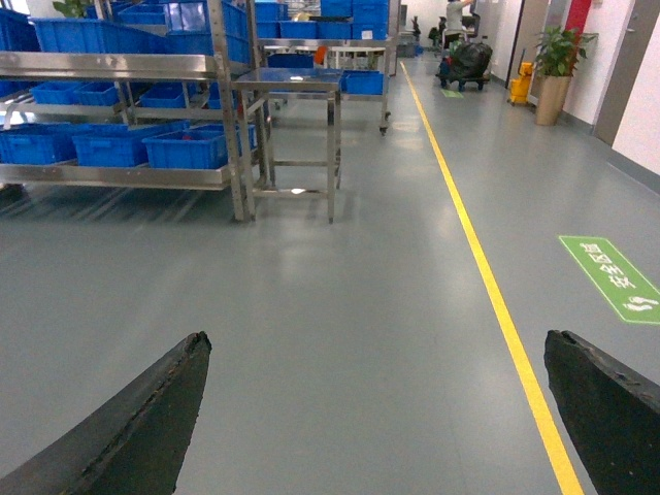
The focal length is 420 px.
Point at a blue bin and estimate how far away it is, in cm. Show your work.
Location: (198, 150)
Edges: (147, 150), (225, 150)
Apparent span = 225 − 147 = 78 px
Real span ≈ 39.0 cm
Depth = focal length × real span / apparent span = 420 × 39.0 / 78 = 210.0 cm
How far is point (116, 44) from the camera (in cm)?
202.0
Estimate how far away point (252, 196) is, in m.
2.40
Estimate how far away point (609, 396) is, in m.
0.08
